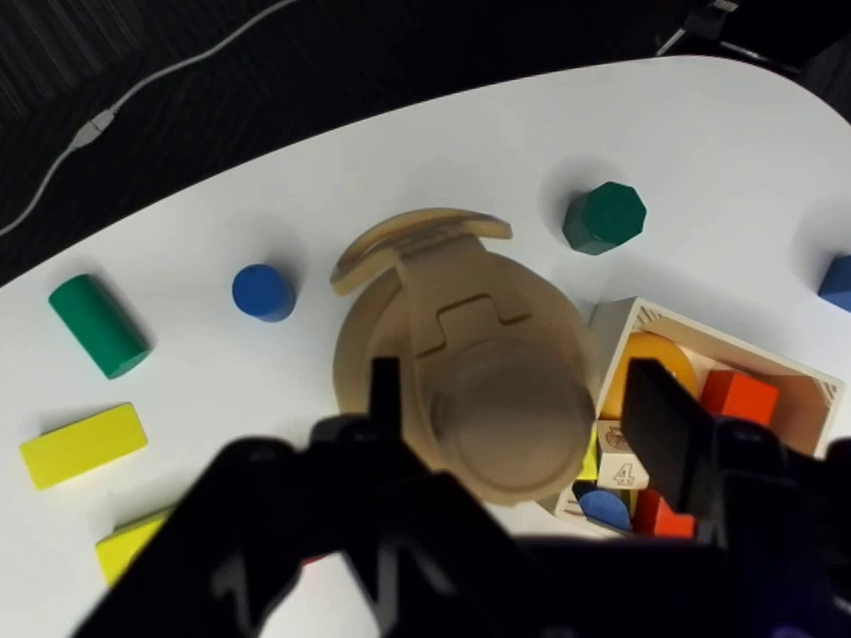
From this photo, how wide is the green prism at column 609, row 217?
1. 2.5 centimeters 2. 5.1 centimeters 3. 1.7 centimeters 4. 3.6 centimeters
2
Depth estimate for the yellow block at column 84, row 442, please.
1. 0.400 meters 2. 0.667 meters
1
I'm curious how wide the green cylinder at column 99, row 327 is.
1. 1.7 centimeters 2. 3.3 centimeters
2
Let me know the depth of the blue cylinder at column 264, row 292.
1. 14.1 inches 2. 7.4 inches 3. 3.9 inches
1
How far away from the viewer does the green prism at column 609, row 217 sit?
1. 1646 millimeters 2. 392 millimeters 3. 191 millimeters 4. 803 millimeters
2
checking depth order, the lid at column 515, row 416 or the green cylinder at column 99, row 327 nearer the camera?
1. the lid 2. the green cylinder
1
